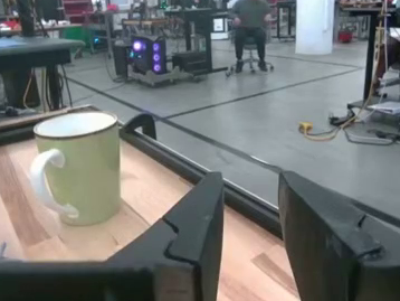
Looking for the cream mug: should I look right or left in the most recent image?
left
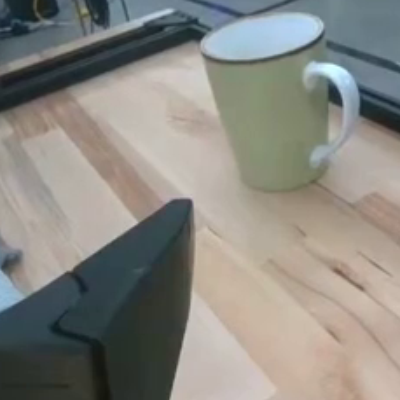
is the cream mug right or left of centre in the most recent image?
right
